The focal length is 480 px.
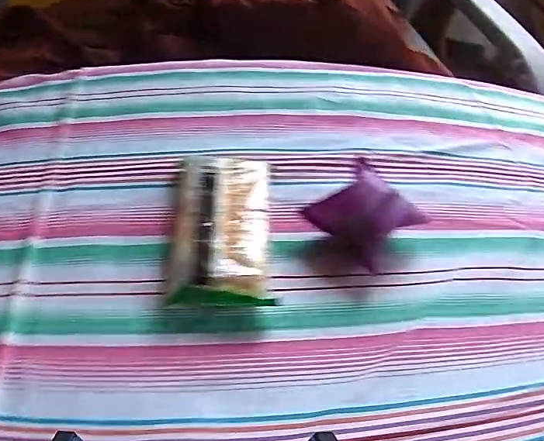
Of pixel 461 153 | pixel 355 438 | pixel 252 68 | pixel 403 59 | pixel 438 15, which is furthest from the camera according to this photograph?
pixel 438 15

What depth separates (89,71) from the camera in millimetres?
381

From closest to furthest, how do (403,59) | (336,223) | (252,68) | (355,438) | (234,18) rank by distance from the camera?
(355,438), (336,223), (252,68), (403,59), (234,18)

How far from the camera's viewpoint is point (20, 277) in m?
0.236

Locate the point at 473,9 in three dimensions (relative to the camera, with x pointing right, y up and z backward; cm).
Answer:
(31.6, 33.4, -63.9)

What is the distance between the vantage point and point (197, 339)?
22.5 cm

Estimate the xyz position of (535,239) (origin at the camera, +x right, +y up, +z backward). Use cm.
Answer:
(18.7, -0.4, -30.1)

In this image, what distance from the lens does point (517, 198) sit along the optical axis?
32.7cm

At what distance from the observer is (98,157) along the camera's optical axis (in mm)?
306

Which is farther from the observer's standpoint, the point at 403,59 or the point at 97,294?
the point at 403,59

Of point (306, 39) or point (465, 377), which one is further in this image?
point (306, 39)

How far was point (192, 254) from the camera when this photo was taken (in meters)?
0.237

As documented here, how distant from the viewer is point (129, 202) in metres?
0.280

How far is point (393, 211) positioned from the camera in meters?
0.260

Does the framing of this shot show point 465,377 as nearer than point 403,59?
Yes

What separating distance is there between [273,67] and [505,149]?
0.206 metres

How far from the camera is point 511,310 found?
0.851ft

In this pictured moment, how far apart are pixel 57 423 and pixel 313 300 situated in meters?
0.143

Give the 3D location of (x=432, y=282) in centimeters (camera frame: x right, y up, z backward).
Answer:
(9.4, -3.3, -26.6)

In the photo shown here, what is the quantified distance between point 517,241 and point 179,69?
0.955 feet

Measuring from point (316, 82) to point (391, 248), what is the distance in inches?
6.75

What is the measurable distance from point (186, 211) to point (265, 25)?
318 mm

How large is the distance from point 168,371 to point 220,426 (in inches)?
1.45
